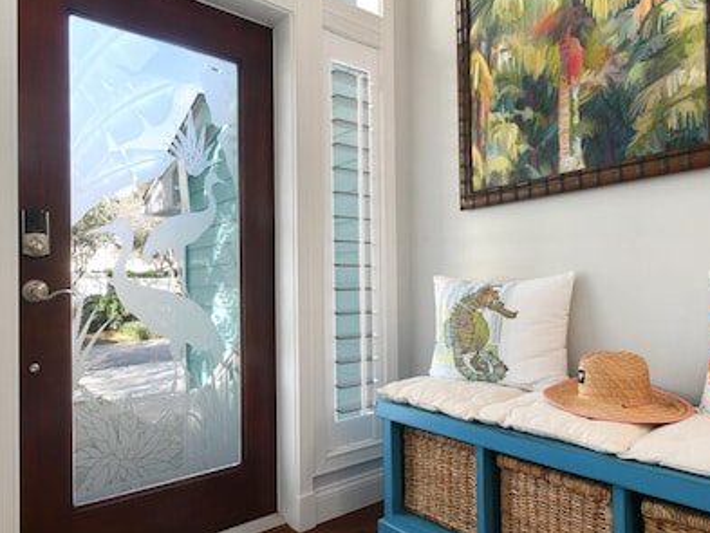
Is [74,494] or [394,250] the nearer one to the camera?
[74,494]

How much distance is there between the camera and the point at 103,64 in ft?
5.67

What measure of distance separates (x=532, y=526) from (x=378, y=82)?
1.89 m

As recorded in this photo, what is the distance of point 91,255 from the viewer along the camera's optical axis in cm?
167

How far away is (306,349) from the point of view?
6.61 feet

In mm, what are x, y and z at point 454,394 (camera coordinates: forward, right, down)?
(1640, 331, 429)

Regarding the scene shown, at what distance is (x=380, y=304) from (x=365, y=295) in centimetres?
8

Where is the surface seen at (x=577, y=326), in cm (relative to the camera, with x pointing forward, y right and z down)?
(180, 81, 22)

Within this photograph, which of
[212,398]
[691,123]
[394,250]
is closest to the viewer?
[691,123]

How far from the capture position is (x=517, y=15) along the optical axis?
1970 millimetres

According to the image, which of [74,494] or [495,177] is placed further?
[495,177]

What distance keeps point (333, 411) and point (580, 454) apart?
1125 millimetres

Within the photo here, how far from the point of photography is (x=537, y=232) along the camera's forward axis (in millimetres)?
1934

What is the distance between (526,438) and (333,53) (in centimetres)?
172

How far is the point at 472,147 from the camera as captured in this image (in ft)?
7.04

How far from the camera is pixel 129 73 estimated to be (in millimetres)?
1782

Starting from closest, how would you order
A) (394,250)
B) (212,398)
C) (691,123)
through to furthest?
(691,123), (212,398), (394,250)

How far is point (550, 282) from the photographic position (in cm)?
180

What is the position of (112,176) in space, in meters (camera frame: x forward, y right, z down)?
(1.72, -0.82, -0.30)

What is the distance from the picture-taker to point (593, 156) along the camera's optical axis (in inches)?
68.4

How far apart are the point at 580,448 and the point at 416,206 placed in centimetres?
143

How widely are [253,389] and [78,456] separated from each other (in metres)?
0.64
